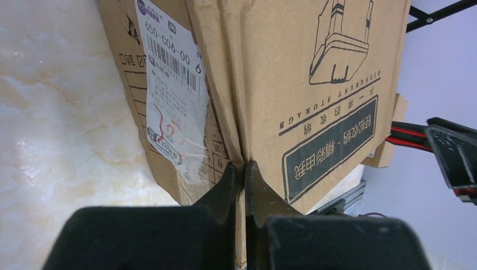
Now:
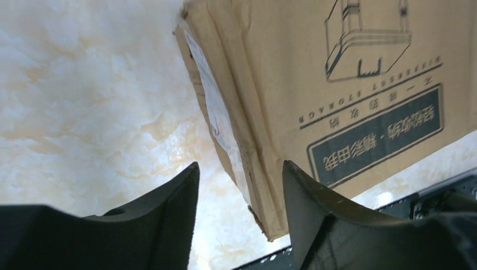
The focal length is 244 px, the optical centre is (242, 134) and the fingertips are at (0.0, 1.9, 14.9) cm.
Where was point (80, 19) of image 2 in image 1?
out of view
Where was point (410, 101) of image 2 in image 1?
[359, 109]
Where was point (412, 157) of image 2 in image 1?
[354, 162]
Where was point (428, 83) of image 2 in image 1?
[371, 94]
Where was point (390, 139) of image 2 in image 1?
[344, 145]
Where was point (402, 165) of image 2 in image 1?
[348, 170]
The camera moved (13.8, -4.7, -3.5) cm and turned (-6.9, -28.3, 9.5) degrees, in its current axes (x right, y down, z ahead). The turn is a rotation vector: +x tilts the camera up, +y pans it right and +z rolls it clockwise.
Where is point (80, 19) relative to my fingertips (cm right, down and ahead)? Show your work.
In image 1: out of view, so can't triangulate
Depth: about 22.7 cm
Right of the camera: about -15.3 cm
Down from the camera: about -10.9 cm
Offset = (right, down, depth) - fingertips = (-15.3, -10.9, 22.7) - (0.0, 1.9, 14.9) = (-15.3, -12.8, 7.8) cm
Is that point where the fingertips would close? no
